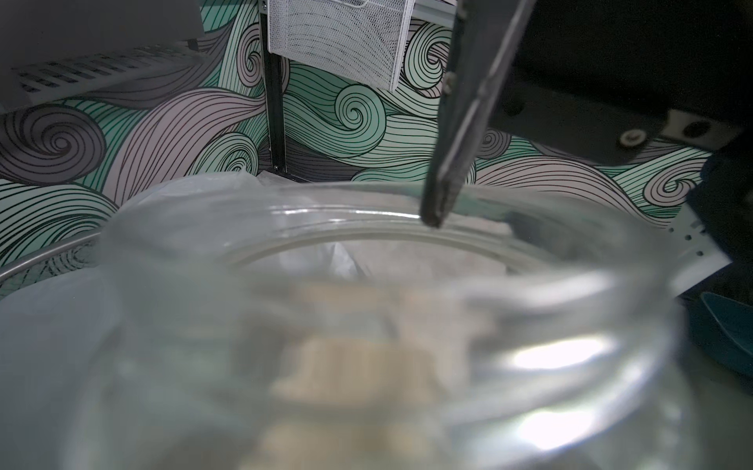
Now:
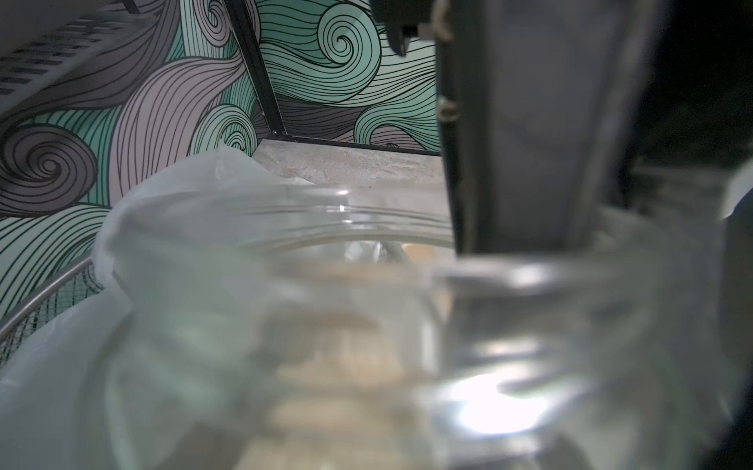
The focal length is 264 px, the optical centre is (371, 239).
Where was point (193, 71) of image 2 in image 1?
[219, 99]
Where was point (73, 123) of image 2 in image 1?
[98, 114]
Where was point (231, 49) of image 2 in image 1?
[258, 91]
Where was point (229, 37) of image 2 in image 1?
[258, 82]
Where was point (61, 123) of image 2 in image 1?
[88, 111]
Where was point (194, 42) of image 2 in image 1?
[228, 78]
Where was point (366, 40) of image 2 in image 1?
[375, 117]
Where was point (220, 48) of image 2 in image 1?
[249, 88]
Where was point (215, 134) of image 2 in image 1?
[222, 155]
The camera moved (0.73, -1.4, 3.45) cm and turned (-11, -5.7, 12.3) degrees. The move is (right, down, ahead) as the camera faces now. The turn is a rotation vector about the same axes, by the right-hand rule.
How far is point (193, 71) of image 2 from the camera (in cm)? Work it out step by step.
In image 1: (219, 99)
Lens distortion: small, but non-square pixels can throw off triangulation
Estimated depth ≈ 49.7 cm
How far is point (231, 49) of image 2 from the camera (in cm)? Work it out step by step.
In image 1: (258, 91)
Lens distortion: small, but non-square pixels can throw off triangulation
Estimated depth ≈ 57.8 cm
